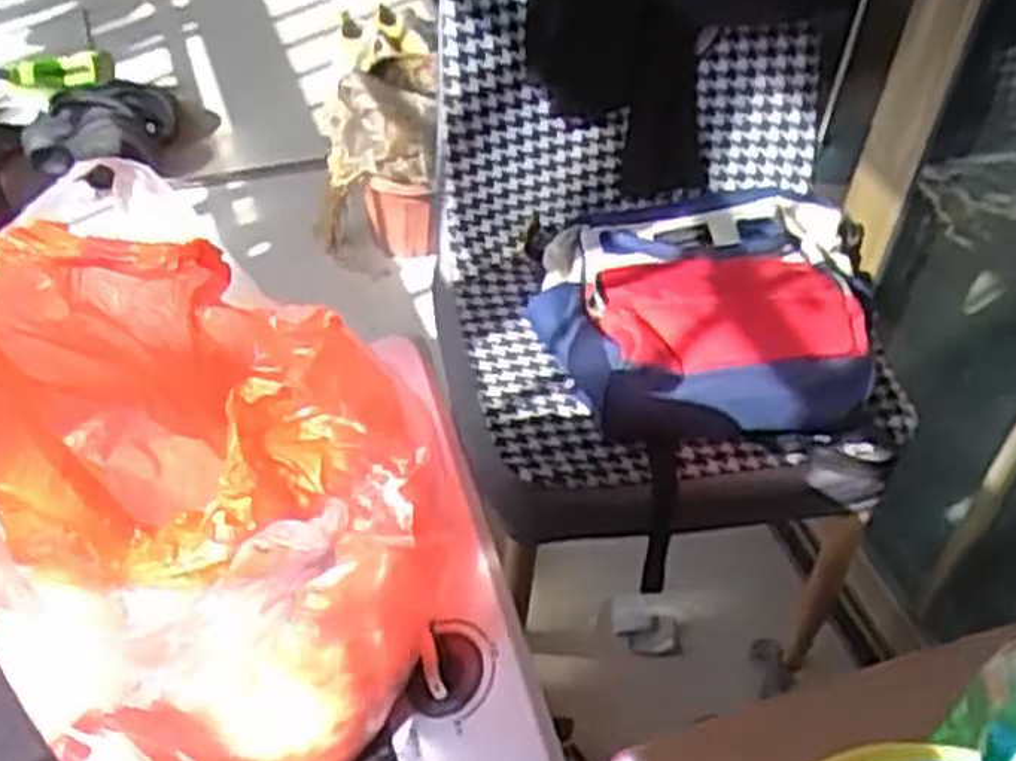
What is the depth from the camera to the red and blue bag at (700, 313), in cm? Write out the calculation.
Edges: (524, 313), (871, 313)
Real size parallel to the image plane ~ 36.9 cm
Size in the image = 871 - 524 = 347 px
Focal length ~ 1140 px
Depth = focal length * real size / size in the image = 1140 * 36.9 / 347 = 121.2 cm
